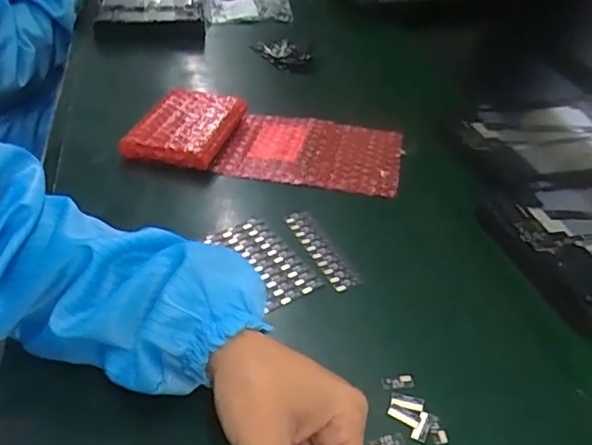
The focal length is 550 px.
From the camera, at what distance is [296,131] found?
60.0 cm

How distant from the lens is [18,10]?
76.7 centimetres

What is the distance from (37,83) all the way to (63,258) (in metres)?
0.53

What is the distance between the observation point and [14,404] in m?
0.34

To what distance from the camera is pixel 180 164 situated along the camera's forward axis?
1.819 feet

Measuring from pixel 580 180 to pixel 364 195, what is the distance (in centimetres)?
22.0

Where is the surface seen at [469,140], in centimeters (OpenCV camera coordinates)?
(19.5, -9.2, 62.1)

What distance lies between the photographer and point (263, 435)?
275 mm

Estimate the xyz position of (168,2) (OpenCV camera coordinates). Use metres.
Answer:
(-0.203, -0.349, 0.877)

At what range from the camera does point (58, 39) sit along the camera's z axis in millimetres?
790

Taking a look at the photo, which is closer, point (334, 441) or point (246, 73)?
point (334, 441)

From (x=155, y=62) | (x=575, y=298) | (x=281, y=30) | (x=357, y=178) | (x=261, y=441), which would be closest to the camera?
(x=261, y=441)

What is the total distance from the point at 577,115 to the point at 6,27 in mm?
732

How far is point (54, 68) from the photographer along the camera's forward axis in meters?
0.80

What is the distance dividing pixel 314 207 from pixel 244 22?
1.762 ft

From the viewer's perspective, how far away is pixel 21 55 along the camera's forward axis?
737 mm

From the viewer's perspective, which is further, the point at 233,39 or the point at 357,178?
the point at 233,39

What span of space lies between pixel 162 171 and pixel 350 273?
225mm

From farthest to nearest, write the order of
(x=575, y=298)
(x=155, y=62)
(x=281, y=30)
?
(x=281, y=30) → (x=155, y=62) → (x=575, y=298)

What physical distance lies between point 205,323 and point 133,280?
5.6 cm

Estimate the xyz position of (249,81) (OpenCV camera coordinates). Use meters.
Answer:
(-0.084, -0.258, 1.011)

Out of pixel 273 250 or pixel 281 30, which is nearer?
pixel 273 250

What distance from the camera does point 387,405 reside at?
0.35 metres
